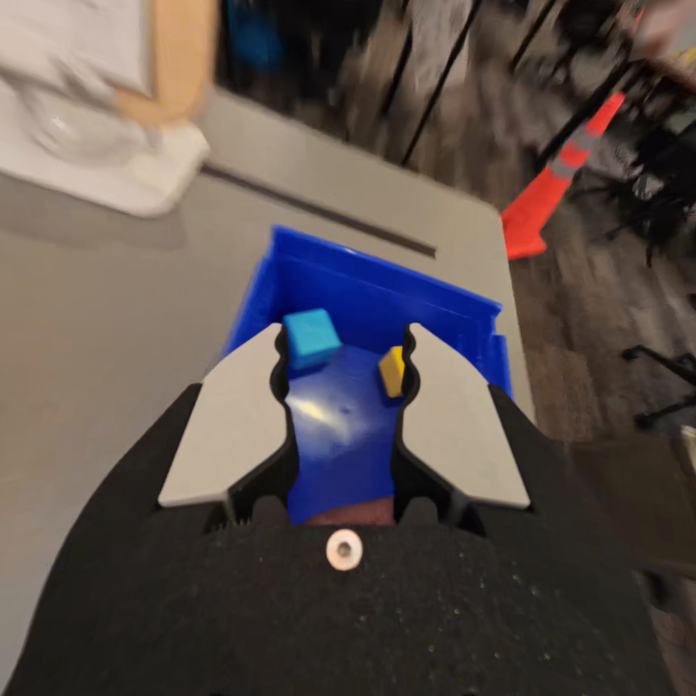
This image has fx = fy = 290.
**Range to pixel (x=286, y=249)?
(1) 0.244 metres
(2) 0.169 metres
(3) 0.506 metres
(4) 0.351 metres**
(1)

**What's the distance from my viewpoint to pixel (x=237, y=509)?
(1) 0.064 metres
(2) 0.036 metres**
(1)

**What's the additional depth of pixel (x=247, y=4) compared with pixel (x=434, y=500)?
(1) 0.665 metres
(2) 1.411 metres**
(2)

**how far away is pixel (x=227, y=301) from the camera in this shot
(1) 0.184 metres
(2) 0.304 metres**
(2)

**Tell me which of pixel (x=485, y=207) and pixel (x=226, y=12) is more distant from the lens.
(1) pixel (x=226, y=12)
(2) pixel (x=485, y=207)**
(1)

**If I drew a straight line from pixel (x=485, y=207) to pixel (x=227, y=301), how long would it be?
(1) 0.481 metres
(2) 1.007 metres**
(1)

